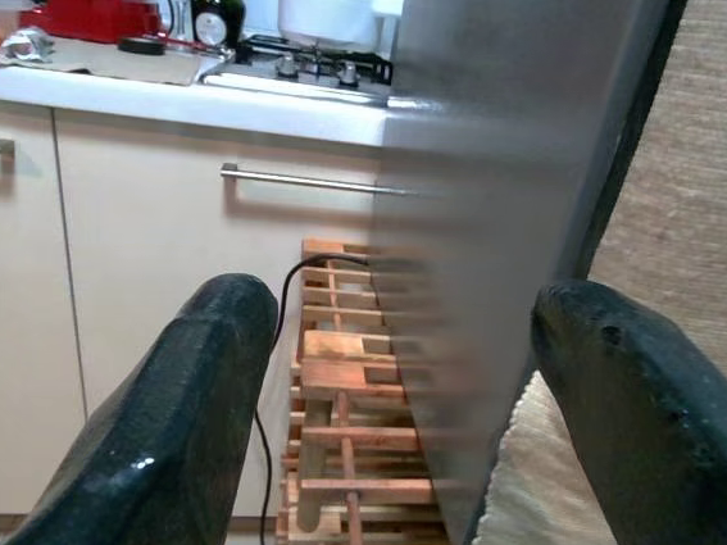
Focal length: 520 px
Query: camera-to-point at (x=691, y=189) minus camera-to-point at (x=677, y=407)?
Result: Approximately 4.1 inches
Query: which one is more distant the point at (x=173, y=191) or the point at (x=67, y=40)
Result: The point at (x=67, y=40)
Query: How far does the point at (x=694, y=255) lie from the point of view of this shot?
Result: Approximately 6.8 inches
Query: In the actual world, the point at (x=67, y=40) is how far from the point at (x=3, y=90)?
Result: Approximately 13.1 inches
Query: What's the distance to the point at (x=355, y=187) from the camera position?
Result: Approximately 25.7 inches
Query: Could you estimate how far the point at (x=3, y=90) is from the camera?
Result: Approximately 22.4 inches
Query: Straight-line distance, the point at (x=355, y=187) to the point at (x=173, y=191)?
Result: Approximately 9.1 inches
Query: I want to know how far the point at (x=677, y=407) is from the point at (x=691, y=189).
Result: Approximately 5.2 inches
